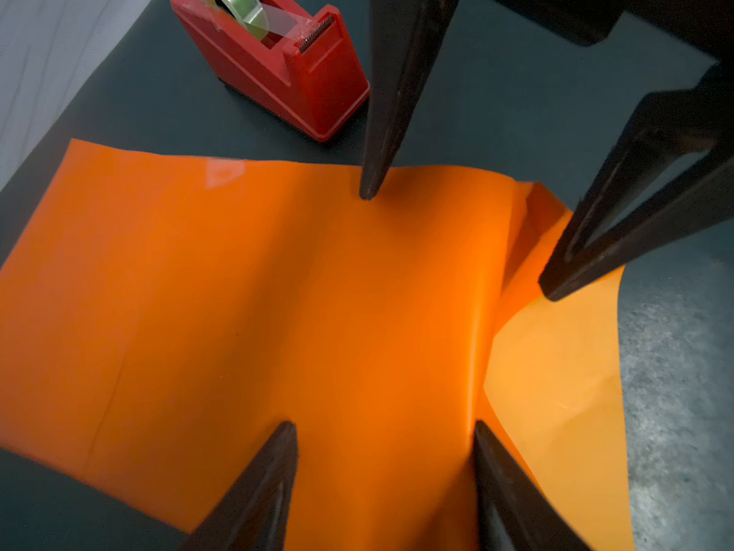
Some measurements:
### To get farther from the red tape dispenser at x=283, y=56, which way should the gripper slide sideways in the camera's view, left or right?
right

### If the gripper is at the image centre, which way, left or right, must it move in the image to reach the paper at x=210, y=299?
left

